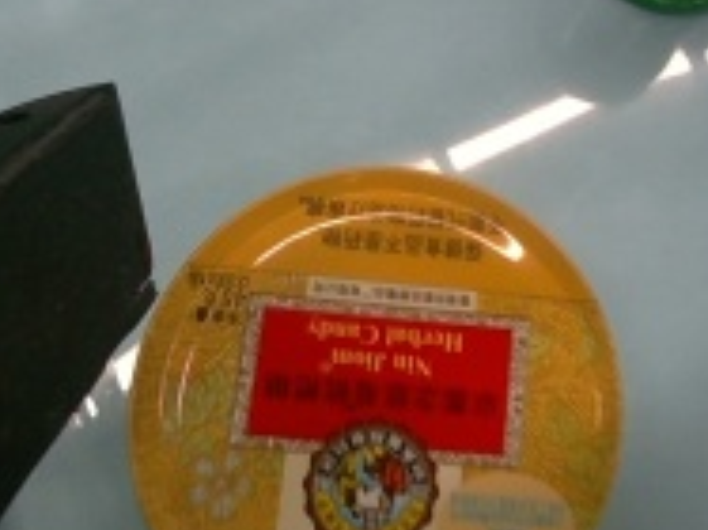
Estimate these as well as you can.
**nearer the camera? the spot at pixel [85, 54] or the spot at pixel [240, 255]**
The spot at pixel [240, 255]

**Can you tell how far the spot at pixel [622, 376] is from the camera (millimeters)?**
141 millimeters

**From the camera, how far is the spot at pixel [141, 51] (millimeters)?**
158 millimeters

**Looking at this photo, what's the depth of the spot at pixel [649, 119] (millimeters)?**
150 millimeters

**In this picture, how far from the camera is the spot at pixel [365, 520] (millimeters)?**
117 millimeters

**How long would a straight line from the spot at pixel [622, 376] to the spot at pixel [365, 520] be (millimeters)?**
53 millimeters

